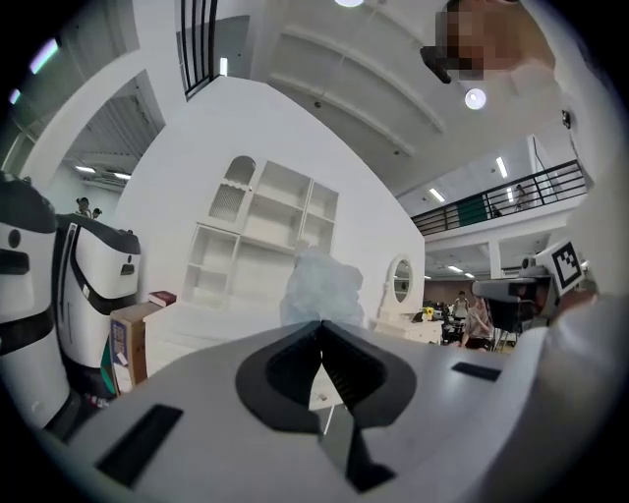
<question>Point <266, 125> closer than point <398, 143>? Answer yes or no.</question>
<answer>Yes.</answer>
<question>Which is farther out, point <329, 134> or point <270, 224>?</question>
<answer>Point <329, 134>.</answer>
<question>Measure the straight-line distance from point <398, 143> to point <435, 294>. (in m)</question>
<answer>Roughly 6.75 m.</answer>
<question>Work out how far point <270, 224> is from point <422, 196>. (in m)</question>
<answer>Roughly 6.38 m.</answer>
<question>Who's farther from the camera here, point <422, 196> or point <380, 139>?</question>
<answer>Point <422, 196>.</answer>
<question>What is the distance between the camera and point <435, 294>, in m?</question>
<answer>Roughly 5.93 m.</answer>
